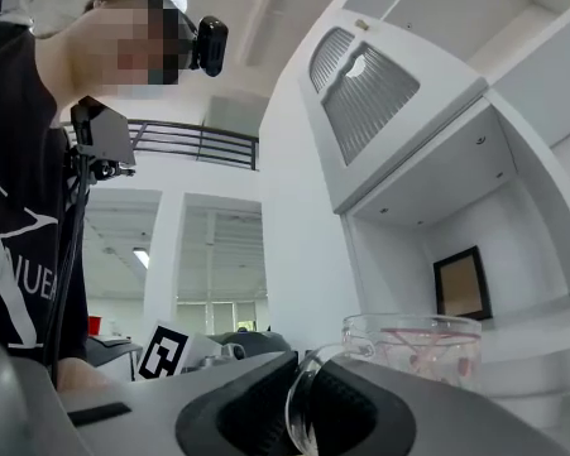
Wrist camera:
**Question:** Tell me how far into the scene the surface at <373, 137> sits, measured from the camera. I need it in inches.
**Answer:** 11.2 inches

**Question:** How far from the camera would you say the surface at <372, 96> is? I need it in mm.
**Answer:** 296 millimetres

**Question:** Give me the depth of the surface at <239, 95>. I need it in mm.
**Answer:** 2615 millimetres

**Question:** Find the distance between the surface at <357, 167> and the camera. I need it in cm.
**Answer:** 30.0 centimetres

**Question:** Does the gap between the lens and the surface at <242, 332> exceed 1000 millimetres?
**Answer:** No

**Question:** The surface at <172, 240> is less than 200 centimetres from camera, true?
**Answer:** Yes

